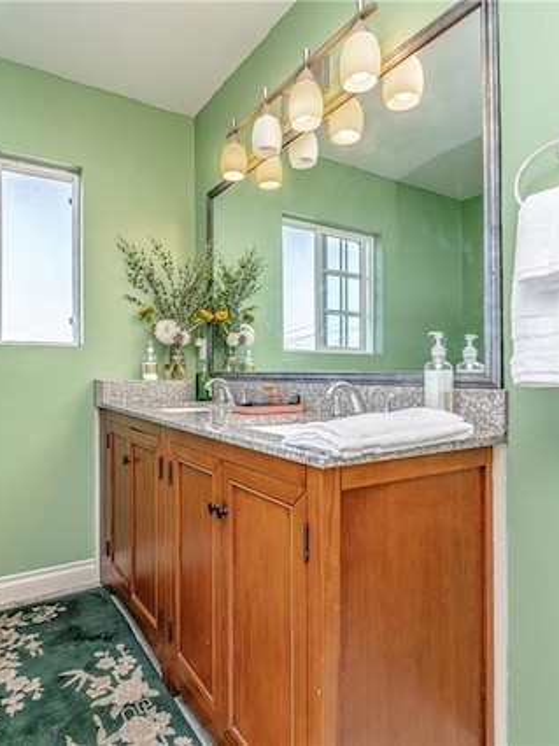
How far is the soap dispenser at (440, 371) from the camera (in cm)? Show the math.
Edge pixels: (439, 330), (439, 409)
Actual span: about 22.1 cm
Apparent span = 409 - 330 = 79 px
Focal length: about 480 px
Depth = focal length * actual span / apparent span = 480 * 22.1 / 79 = 134.3 cm
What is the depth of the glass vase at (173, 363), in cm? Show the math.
Edge pixels: (175, 343), (175, 379)
Actual span: about 20.0 cm
Apparent span = 379 - 343 = 36 px
Depth = focal length * actual span / apparent span = 480 * 20.0 / 36 = 266.7 cm
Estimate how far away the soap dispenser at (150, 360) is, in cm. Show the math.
Edge pixels: (150, 341), (149, 380)
Actual span: about 21.5 cm
Apparent span = sqrt((150 - 149)^2 + (380 - 341)^2) = 39 px
Depth = focal length * actual span / apparent span = 480 * 21.5 / 39 = 264.6 cm
